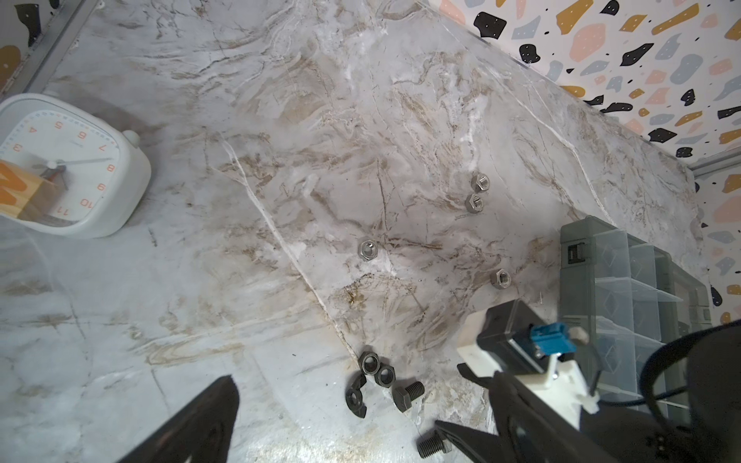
Query: How far are the gripper fingertips from the hex-headed bolt near (405, 394), in cm? Round it. Format: JSON
Result: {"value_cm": 21}
Query: How far are the gripper fingertips from the white alarm clock near (58, 140), in cm? Round it. Format: JSON
Result: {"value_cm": 30}
